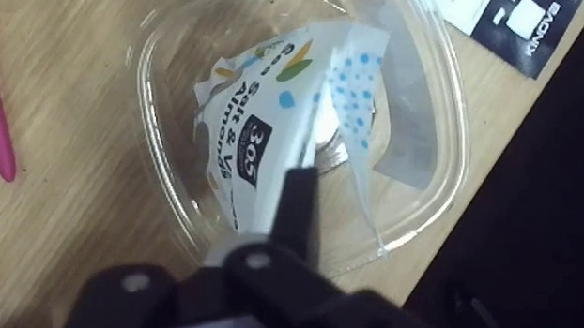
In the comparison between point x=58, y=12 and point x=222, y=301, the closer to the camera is point x=222, y=301.
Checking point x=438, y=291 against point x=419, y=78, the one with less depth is point x=419, y=78.
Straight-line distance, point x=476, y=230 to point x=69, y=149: 45 inches.
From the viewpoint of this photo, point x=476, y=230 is 57 inches away.
